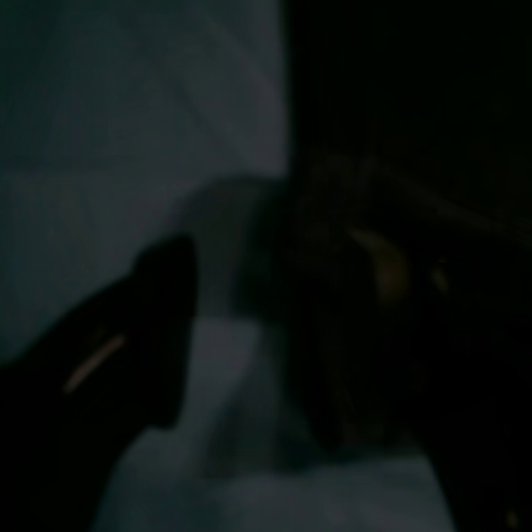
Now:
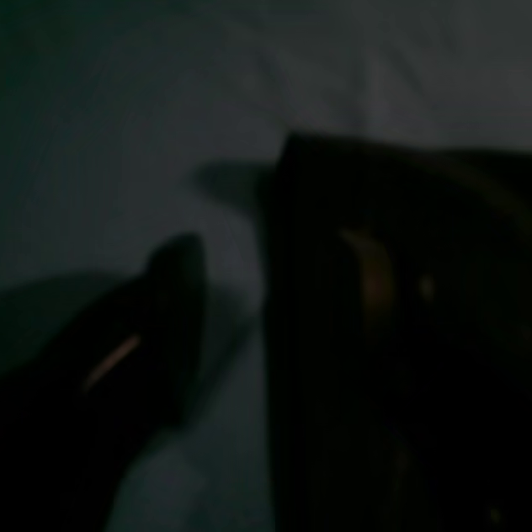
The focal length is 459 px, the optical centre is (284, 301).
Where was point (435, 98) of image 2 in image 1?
out of view
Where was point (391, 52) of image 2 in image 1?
out of view
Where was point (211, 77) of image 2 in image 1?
out of view
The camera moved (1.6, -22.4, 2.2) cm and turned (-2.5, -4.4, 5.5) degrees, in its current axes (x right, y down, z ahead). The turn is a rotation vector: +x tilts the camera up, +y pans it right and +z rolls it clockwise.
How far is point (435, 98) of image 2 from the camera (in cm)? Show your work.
Match in image 1: out of view, so can't triangulate
Depth ≈ 14.8 cm
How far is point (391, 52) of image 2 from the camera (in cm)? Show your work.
Match in image 1: out of view, so can't triangulate
Depth ≈ 14.6 cm
